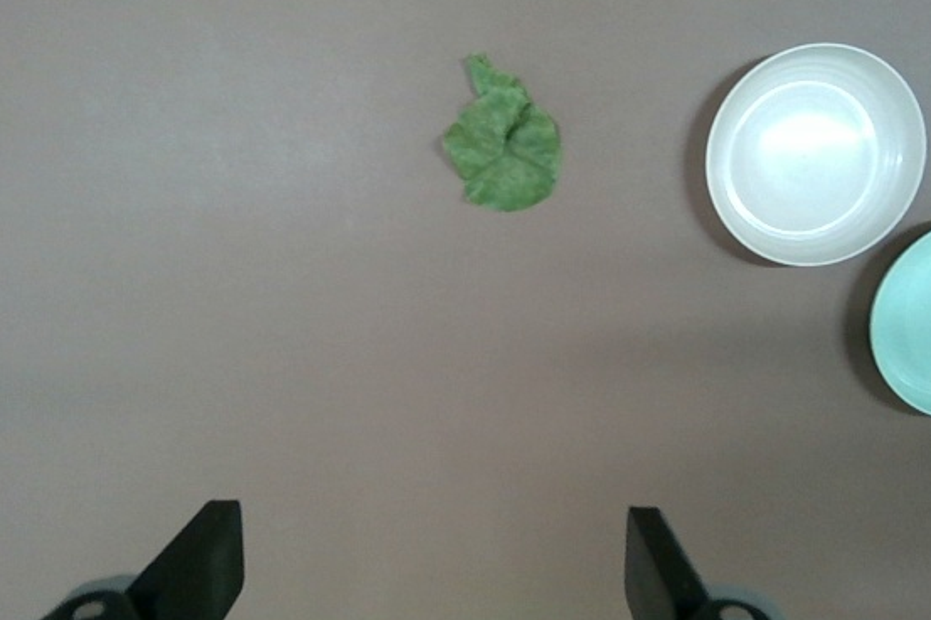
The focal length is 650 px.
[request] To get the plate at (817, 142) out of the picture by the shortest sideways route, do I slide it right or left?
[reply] right
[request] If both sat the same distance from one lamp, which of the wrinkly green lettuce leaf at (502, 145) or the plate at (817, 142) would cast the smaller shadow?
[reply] the wrinkly green lettuce leaf
